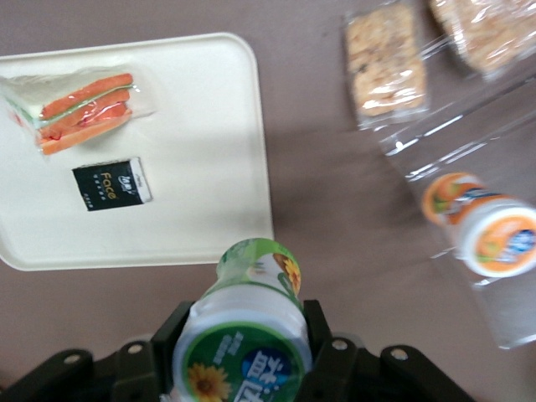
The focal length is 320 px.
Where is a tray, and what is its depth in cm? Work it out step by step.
Location: (209, 176)
Edges: (118, 45), (138, 266)
Size in pixels = √((138 − 118)² + (266 − 45)²) = 222 px
Actual size ≈ 27.3 cm
Depth = focal length × actual size / size in pixels = 320 × 27.3 / 222 = 39.4 cm
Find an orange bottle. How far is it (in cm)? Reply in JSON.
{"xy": [481, 226], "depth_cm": 20.9}
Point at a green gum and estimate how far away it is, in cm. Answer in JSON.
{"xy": [251, 322], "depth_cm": 11.6}
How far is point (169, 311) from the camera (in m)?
0.47
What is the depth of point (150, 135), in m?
0.37
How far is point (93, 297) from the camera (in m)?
0.47
